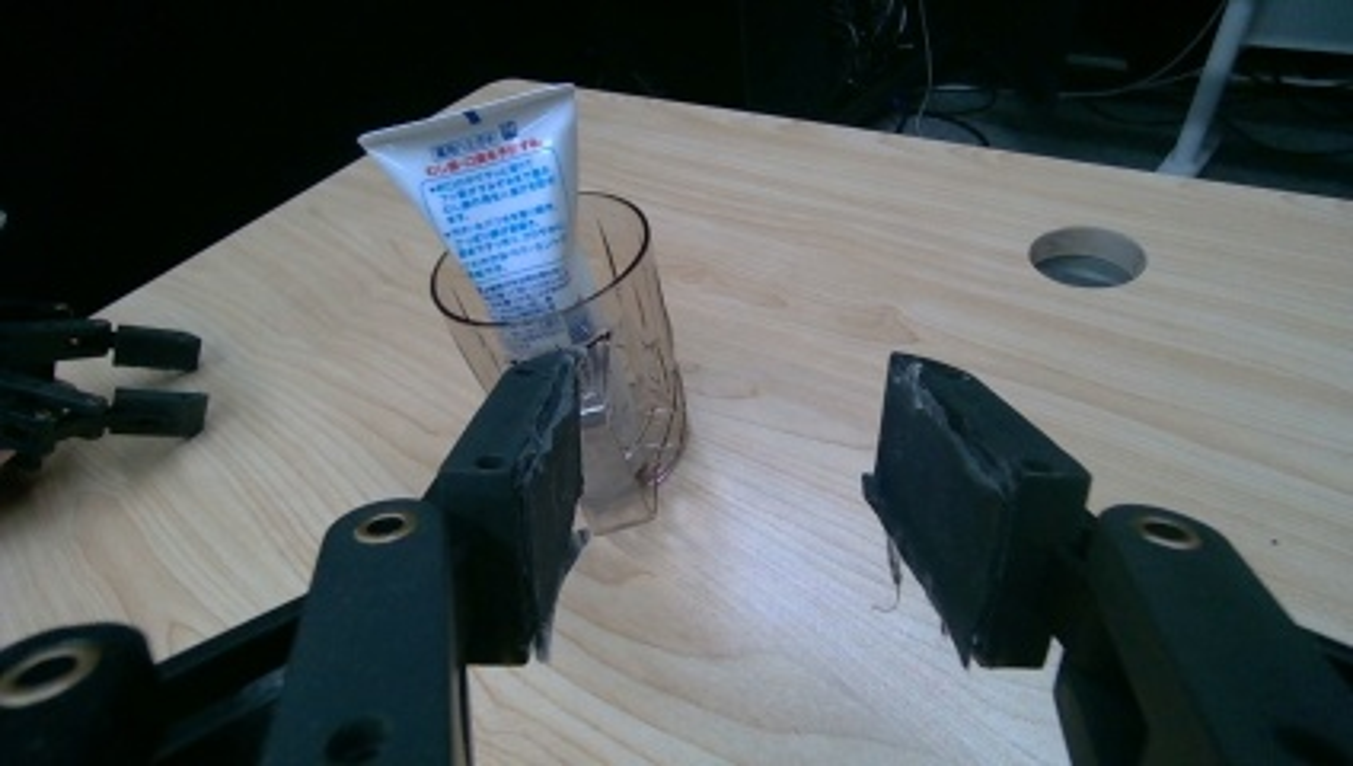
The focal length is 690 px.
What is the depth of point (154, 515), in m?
0.329
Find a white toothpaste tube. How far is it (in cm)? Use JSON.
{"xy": [480, 161], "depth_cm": 20.2}
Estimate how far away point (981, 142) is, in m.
1.619
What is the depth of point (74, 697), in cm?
5.2
